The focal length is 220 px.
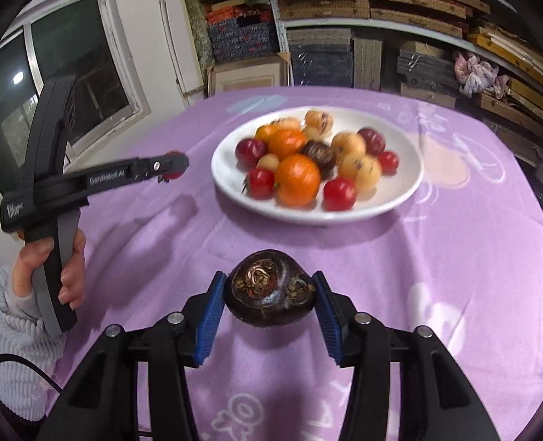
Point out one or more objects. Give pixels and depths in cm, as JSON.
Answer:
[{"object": "dark brown round fruit", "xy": [269, 291], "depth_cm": 9.7}, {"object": "plate", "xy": [221, 166], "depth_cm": 25.3}]

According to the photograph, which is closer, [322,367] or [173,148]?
[322,367]

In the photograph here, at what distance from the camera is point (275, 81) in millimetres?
1167

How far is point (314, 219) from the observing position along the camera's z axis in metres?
0.162

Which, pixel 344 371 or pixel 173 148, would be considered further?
pixel 173 148

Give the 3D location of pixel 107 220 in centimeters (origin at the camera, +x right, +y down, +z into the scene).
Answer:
(-25.9, -0.1, 27.2)

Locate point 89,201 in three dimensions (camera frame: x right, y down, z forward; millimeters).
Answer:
(-379, -41, 334)

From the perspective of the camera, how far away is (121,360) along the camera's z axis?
1.87 inches

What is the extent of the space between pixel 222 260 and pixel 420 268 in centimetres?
17.2

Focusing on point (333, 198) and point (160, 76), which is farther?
point (160, 76)

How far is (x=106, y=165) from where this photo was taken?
111 millimetres

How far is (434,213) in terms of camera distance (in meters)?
0.188

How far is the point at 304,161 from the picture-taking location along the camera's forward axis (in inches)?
7.41

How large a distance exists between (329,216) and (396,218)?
0.077 meters

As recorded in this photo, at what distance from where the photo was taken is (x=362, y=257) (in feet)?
0.562

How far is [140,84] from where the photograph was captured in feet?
3.331

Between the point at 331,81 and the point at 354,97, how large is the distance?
0.863 metres

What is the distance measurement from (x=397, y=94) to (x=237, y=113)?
1.058 meters
